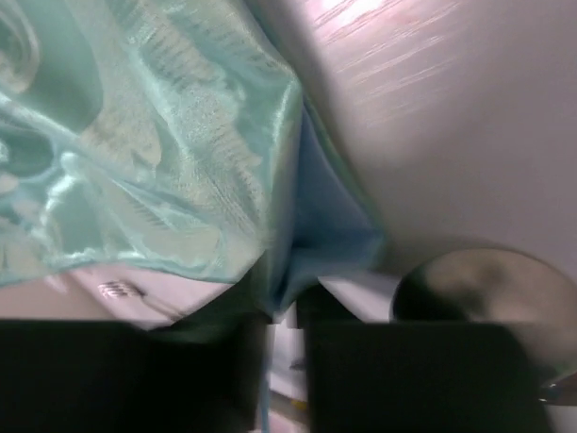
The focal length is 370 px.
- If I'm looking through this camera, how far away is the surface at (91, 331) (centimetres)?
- 3.4 cm.
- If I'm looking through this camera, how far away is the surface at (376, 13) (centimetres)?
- 6.8 cm.
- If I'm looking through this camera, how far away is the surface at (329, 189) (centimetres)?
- 11.2 cm.
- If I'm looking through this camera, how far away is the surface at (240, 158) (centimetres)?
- 12.5 cm.
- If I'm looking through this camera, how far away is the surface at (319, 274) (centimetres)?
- 12.3 cm.
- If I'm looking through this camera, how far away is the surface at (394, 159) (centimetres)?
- 8.8 cm.
